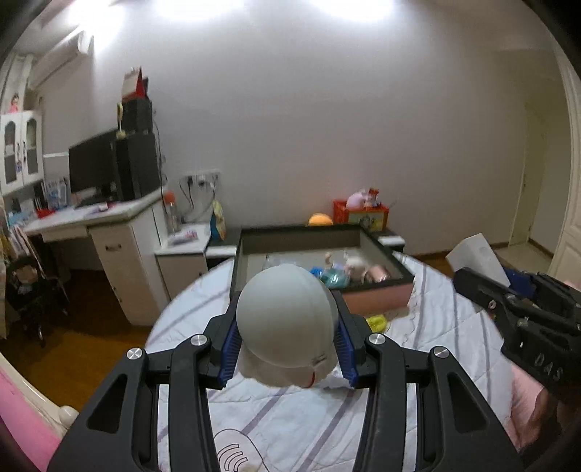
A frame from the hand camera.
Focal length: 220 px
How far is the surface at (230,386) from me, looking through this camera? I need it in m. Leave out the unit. 0.21
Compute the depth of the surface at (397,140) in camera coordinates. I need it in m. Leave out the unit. 1.35
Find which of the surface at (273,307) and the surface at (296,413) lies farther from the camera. surface at (296,413)
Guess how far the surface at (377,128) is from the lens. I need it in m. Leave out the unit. 1.31
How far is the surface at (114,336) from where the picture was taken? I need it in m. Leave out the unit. 0.99
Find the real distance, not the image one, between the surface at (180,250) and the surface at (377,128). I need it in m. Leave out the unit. 1.46
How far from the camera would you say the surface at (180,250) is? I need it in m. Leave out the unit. 1.11
